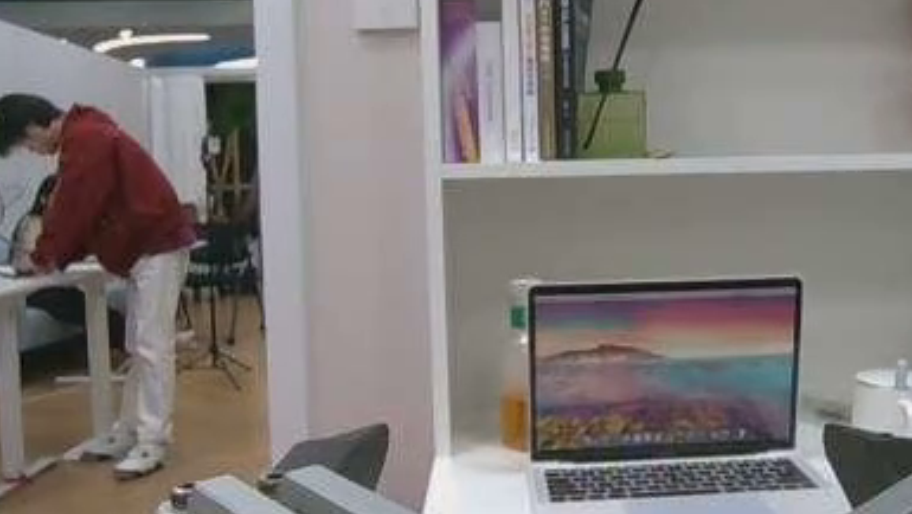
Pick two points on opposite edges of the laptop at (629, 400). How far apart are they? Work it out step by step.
Physical size ≈ 29.5 cm
Edges: (532, 402), (798, 398)
Size in pixels = √((798 - 532)² + (402 - 398)²) = 266 px
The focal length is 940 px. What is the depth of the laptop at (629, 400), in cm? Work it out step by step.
Depth = focal length × physical size / size in pixels = 940 × 29.5 / 266 = 104.2 cm
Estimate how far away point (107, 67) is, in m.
6.271
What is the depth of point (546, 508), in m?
0.898
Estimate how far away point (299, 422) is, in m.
1.311
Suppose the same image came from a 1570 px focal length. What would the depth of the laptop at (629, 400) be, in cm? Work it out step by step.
Depth = focal length × physical size / size in pixels = 1570 × 29.5 / 266 = 174.1 cm
